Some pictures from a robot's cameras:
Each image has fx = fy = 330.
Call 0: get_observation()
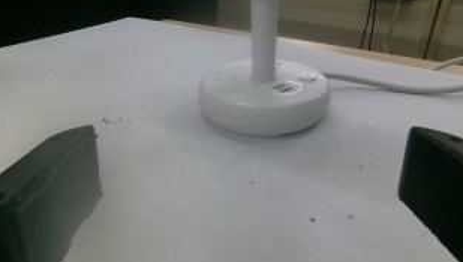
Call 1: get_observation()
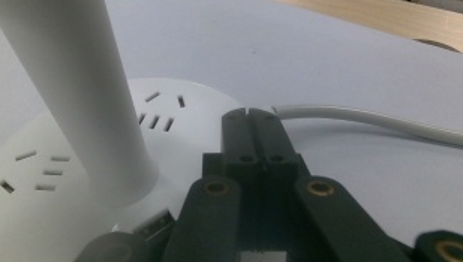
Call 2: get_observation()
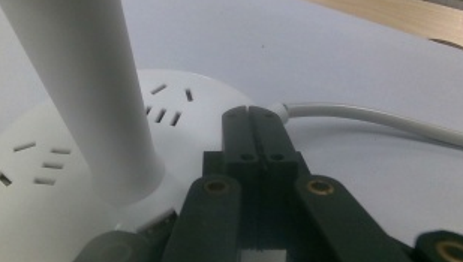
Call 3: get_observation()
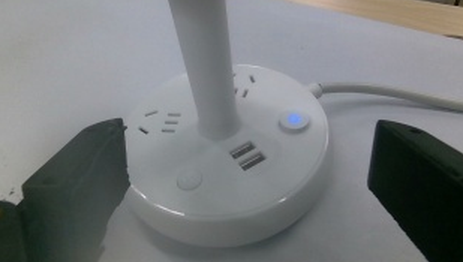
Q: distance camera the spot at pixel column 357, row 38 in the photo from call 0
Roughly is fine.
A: Roughly 1.46 meters.
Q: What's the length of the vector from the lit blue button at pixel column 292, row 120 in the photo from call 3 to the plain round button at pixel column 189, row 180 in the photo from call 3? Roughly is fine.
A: Roughly 0.06 meters.
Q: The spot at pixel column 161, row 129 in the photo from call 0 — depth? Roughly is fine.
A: Roughly 0.28 meters.
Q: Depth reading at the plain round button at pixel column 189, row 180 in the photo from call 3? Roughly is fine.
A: Roughly 0.15 meters.
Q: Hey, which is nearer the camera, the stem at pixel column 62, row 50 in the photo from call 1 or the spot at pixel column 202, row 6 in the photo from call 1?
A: The stem at pixel column 62, row 50 in the photo from call 1.
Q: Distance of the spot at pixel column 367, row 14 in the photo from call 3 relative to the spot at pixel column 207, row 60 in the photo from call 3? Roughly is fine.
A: Roughly 0.27 meters.
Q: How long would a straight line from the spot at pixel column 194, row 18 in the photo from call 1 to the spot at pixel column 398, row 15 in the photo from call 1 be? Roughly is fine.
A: Roughly 0.18 meters.
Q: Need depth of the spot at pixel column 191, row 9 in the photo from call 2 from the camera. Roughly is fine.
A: Roughly 0.24 meters.
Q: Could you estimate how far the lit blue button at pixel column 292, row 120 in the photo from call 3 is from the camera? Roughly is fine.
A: Roughly 0.17 meters.
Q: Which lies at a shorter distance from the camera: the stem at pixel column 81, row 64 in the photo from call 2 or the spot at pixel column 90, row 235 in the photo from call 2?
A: The stem at pixel column 81, row 64 in the photo from call 2.
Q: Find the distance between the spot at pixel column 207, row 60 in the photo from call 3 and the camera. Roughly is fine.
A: Roughly 0.14 meters.
